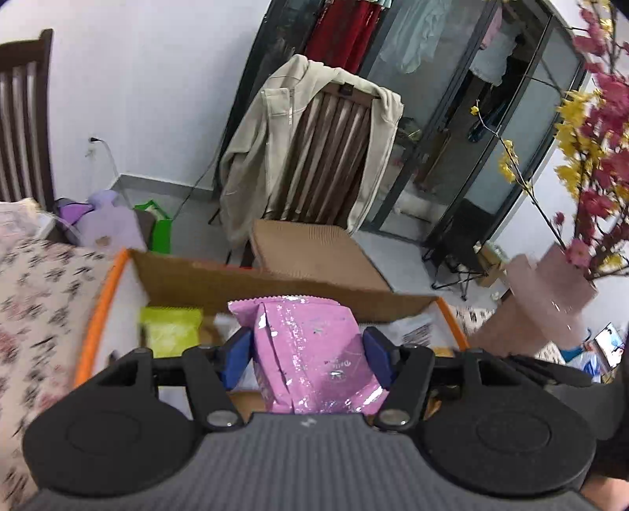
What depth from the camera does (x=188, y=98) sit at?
45.95 inches

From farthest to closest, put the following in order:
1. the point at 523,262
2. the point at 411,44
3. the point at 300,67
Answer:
the point at 411,44 → the point at 300,67 → the point at 523,262

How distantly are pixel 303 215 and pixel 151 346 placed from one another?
90.1 cm

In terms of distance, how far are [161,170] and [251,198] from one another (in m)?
0.797

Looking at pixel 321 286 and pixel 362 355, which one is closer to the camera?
pixel 362 355

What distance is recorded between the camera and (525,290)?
25.8 centimetres

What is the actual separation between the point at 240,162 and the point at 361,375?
0.858m

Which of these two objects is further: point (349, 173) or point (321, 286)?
point (349, 173)

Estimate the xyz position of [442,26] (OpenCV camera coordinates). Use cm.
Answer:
(92.3, -162.4, 138.8)

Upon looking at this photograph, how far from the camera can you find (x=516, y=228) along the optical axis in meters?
2.104

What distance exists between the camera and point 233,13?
951mm

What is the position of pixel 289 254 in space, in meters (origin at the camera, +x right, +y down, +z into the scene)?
(-0.057, -0.019, 0.849)

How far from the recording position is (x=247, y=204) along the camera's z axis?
37.39 inches

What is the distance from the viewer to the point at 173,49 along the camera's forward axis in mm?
984

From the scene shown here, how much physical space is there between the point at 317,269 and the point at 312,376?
0.719 metres

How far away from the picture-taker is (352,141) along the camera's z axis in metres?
0.933

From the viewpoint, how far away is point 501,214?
6.884 feet
